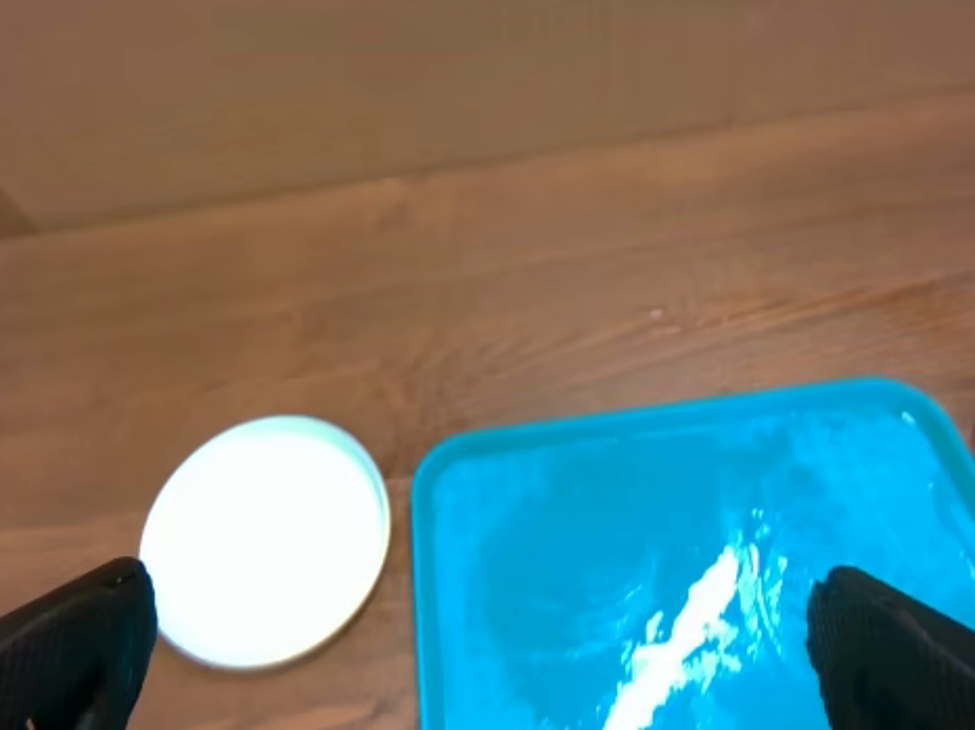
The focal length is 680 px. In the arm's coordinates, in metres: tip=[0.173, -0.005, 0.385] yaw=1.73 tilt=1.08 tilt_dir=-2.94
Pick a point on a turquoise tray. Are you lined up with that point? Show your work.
Turquoise tray: pixel (632, 534)
Where the gripper would land if lowered vertically: below the picture
Offset right in the picture ≈ 0.078 m
Offset up in the picture ≈ 0.158 m
Picture right, in the arm's axes = (cos(yaw), sin(yaw)) = (cos(1.73), sin(1.73)) = (-0.159, 0.987)
Picture up, in the arm's axes = (-sin(yaw), cos(yaw)) = (-0.987, -0.159)
Move = offset right × picture right + offset up × picture up = 0.078 × (-0.159, 0.987) + 0.158 × (-0.987, -0.159) = (-0.168, 0.052) m
Target = tip + move = (0.173, -0.005) + (-0.168, 0.052) = (0.005, 0.047) m
Length of the move = √((-0.168)² + 0.052²) = 0.176 m
Lined up (within 0.02 m)? 0.176 ≥ 0.02, so no
